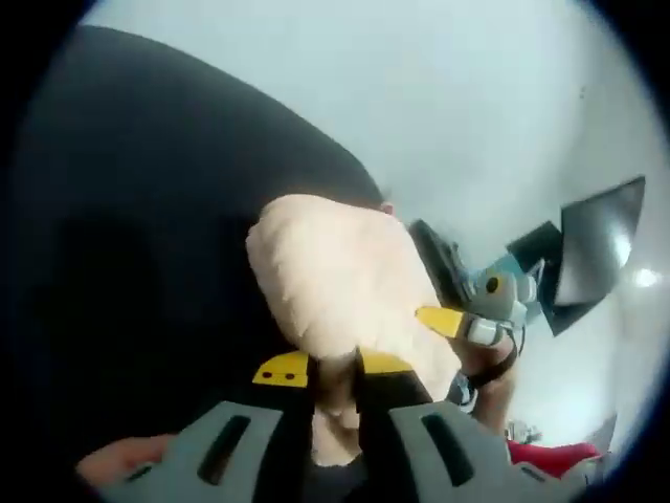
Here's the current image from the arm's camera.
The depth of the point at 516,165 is 100 centimeters.
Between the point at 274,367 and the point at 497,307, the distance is 24 centimeters.
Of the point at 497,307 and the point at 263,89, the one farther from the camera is the point at 263,89.
